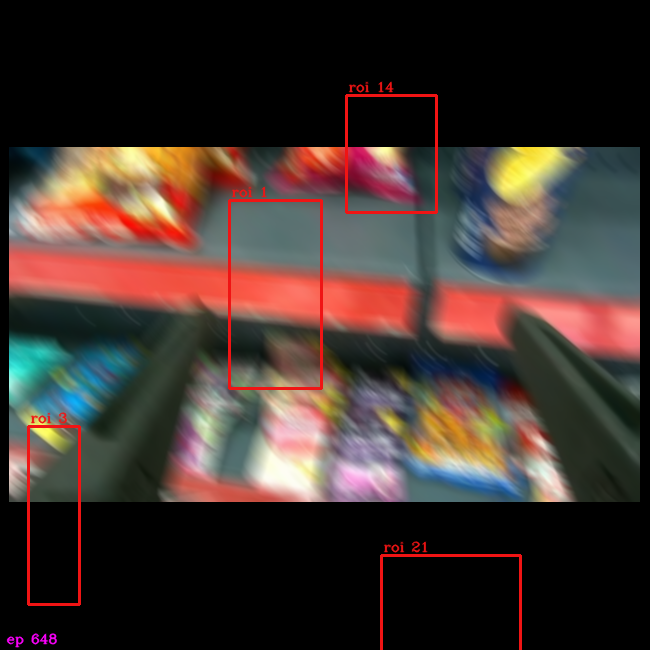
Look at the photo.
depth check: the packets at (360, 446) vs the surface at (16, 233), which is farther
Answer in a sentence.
Of the pair the packets at (360, 446) and the surface at (16, 233), the one farther out is the packets at (360, 446).

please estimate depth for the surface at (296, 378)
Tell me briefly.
The surface at (296, 378) is at a depth of 73.5 cm.

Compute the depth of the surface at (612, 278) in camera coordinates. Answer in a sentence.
Along the camera's viewing axis, the surface at (612, 278) is 30.5 cm out.

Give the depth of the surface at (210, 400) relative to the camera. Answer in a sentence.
Looking through the camera, the surface at (210, 400) is about 69.8 cm away.

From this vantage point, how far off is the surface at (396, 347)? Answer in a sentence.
Along the camera's viewing axis, the surface at (396, 347) is 74.4 cm out.

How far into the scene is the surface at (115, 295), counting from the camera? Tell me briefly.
The depth of the surface at (115, 295) is 36.8 cm.

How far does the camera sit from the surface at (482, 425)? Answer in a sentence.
The surface at (482, 425) lies at roughly 63.3 cm from the camera.

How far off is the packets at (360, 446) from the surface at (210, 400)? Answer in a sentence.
distance from the surface at (210, 400) to the packets at (360, 446) is roughly 28.0 cm

